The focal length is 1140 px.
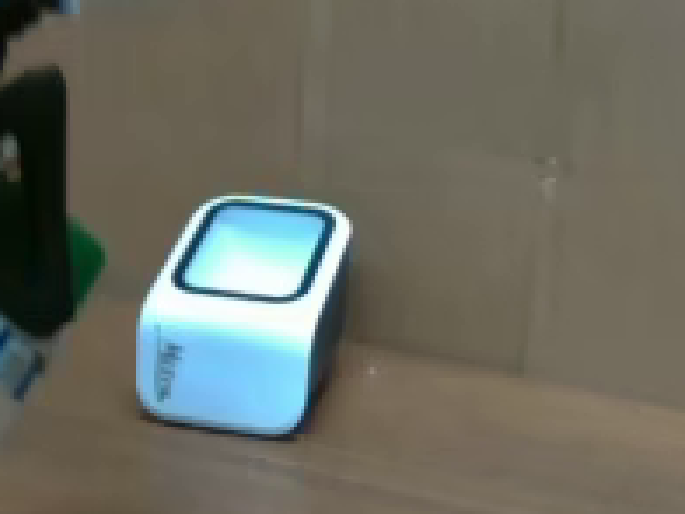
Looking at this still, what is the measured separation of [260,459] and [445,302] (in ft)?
0.565

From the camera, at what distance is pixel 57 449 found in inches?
21.24

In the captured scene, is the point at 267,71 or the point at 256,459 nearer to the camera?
the point at 256,459

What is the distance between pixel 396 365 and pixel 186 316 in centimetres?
15.0

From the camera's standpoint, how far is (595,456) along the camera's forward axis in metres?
0.554

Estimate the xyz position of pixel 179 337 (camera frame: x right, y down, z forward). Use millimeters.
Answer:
(-79, 40, 555)

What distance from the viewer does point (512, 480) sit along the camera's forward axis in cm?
52.7

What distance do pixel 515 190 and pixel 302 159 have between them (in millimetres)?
130

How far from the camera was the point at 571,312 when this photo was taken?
0.630 m

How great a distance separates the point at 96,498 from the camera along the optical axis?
19.58 inches

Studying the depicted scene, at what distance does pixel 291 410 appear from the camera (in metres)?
0.550

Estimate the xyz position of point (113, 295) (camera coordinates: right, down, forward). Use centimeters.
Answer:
(-14.9, 2.6, 74.4)

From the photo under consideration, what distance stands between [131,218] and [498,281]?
9.76 inches

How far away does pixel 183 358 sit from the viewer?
0.556m

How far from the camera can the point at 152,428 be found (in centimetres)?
56.4

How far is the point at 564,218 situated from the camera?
0.618 metres

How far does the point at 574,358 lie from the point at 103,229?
0.320m

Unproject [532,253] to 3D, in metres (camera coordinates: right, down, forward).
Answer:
(0.105, -0.001, 0.631)

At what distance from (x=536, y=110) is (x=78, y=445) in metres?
0.292
